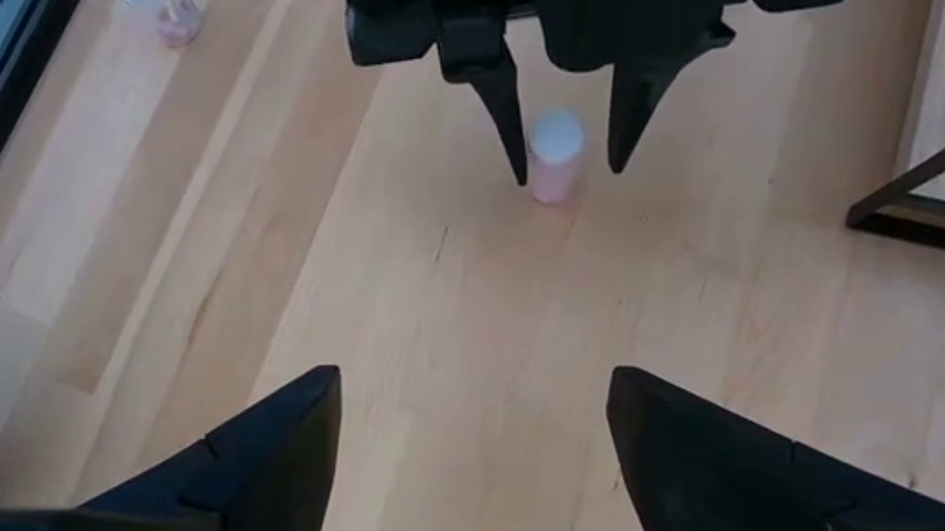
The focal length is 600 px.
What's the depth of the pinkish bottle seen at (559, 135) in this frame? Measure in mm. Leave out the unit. 282
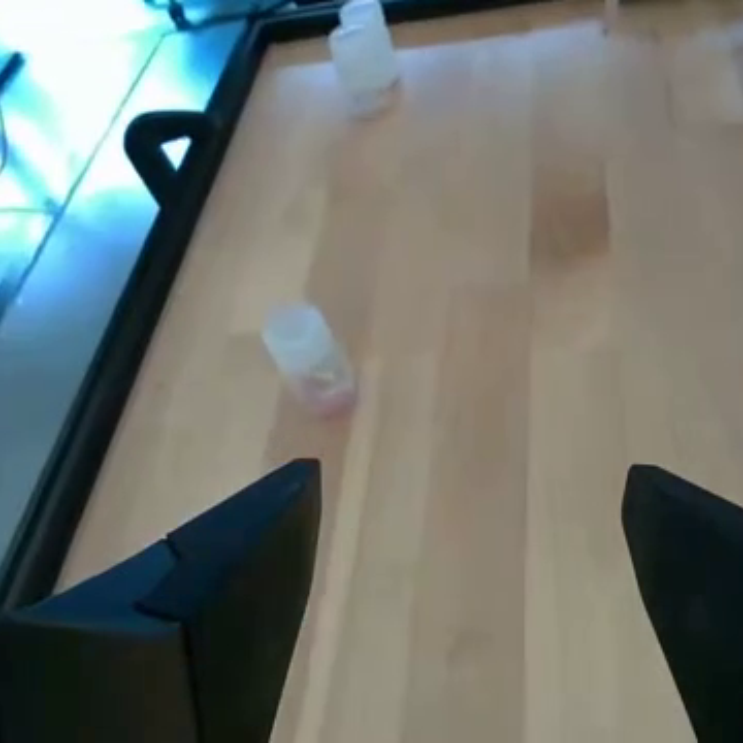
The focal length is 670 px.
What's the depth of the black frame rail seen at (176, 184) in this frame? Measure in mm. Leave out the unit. 500
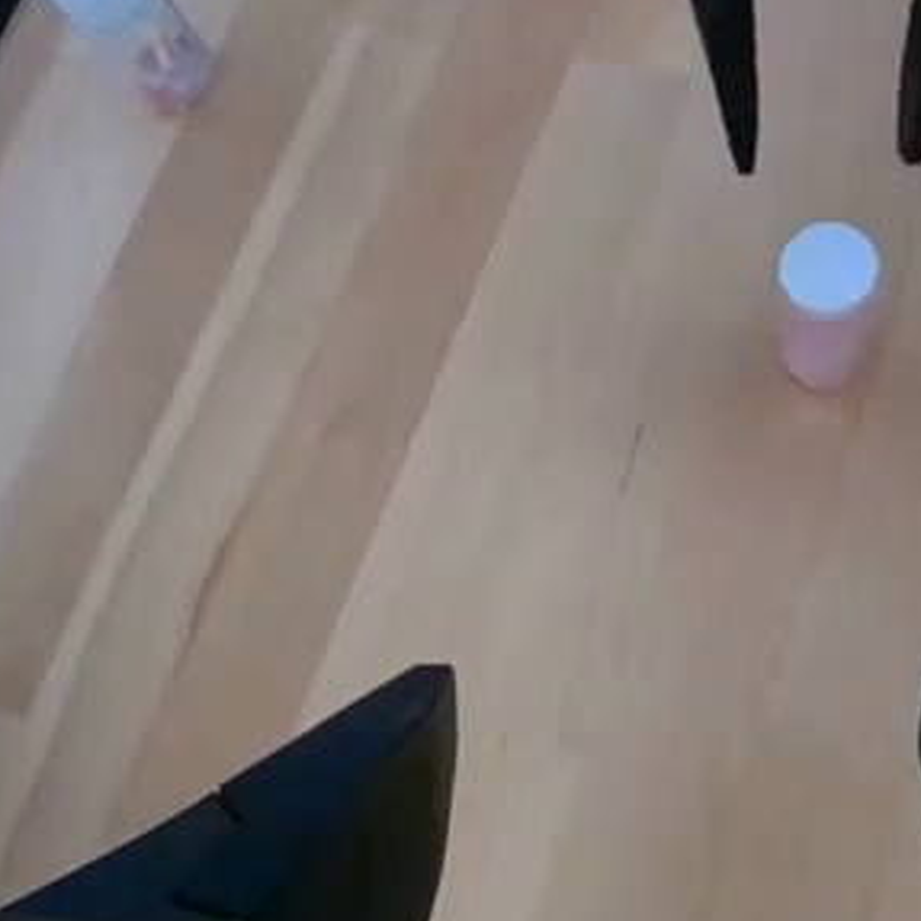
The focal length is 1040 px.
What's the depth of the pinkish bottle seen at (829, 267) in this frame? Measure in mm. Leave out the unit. 283
